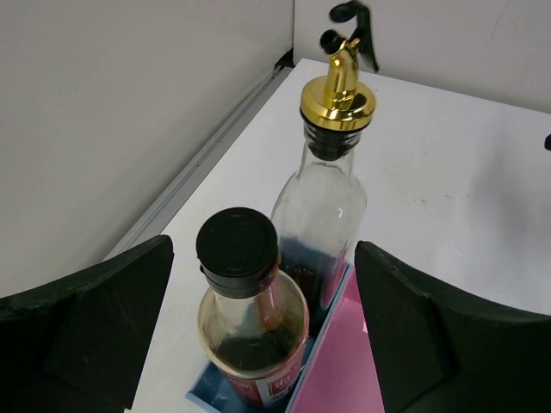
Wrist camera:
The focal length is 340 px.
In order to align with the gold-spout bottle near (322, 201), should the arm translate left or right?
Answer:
right
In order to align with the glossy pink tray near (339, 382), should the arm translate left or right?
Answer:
right
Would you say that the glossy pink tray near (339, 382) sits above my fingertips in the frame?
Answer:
no
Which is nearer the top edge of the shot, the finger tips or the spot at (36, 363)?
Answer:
the finger tips
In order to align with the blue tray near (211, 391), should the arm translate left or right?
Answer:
left
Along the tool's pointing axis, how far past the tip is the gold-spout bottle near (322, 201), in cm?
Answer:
4.3 centimetres
